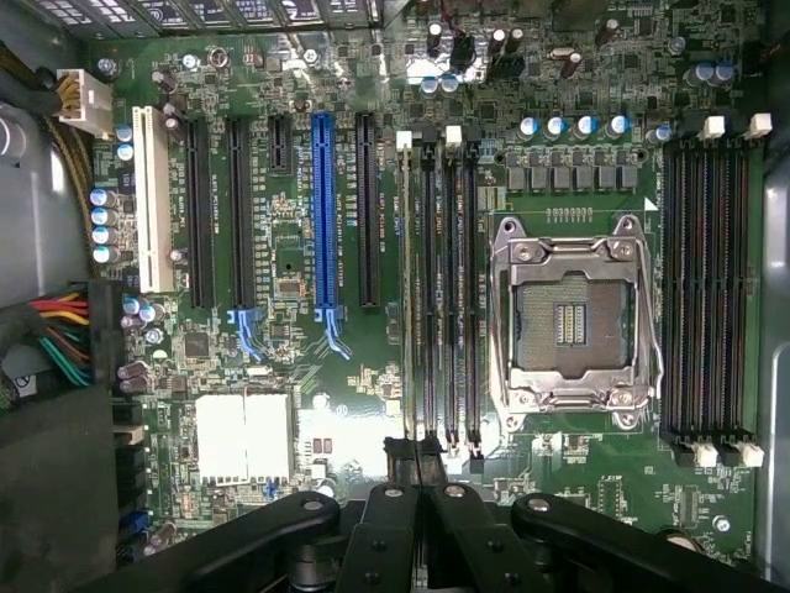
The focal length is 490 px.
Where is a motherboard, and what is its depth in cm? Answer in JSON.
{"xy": [459, 225], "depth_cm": 23.2}
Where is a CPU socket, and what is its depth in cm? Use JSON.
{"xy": [574, 345], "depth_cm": 23.2}
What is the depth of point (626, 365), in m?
0.23
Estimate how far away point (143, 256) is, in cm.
22.4
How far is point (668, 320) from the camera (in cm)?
22.9
